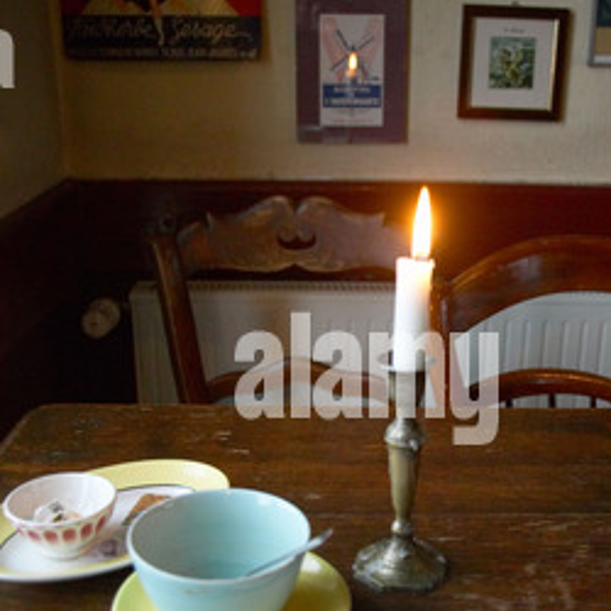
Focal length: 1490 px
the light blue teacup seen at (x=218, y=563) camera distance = 105.3 cm
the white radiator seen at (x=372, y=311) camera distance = 215.6 cm
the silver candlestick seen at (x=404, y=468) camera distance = 107.2 cm
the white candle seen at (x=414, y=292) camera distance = 101.3 cm
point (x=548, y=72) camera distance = 210.4 cm
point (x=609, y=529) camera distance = 116.4 cm
